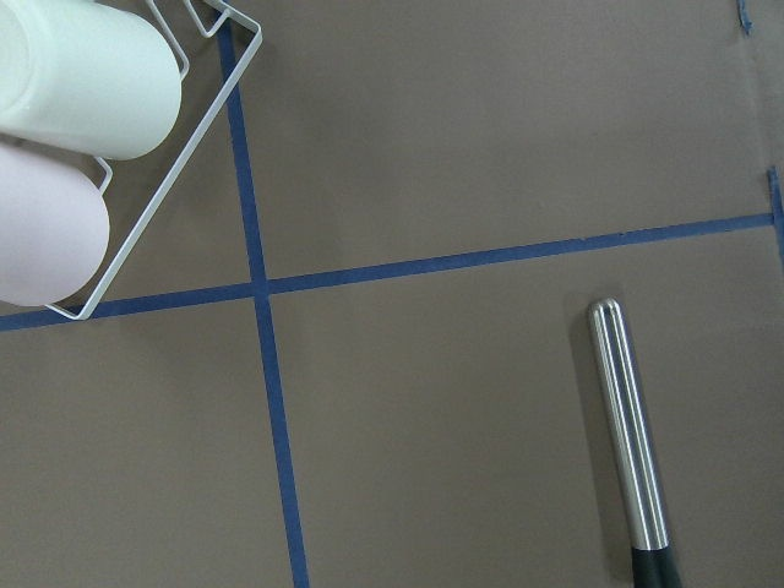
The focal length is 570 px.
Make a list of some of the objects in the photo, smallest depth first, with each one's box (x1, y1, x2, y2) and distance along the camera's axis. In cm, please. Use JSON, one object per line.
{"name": "white cup", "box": [0, 0, 181, 159], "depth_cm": 23.9}
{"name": "white cup", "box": [0, 142, 109, 306], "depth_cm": 25.3}
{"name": "silver metal utensil handle", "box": [589, 299, 669, 551], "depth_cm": 40.5}

